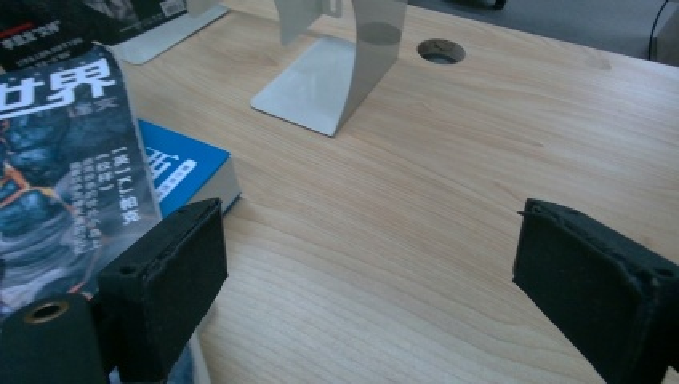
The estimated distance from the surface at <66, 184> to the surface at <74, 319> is 16 cm.
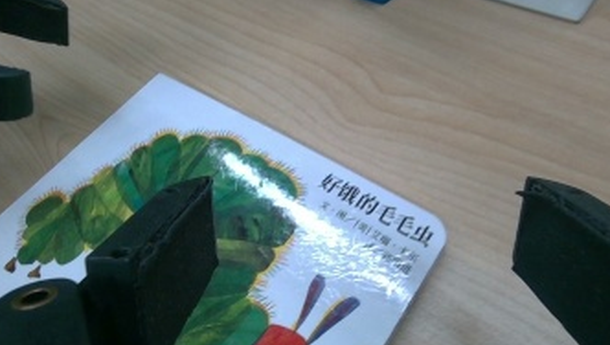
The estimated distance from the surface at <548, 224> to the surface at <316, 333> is 9 cm.
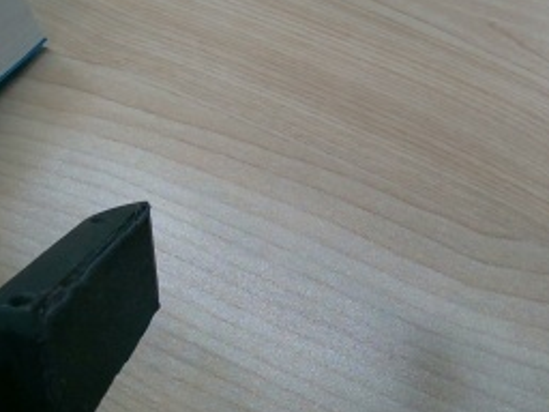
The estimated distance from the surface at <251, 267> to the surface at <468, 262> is 7 cm.
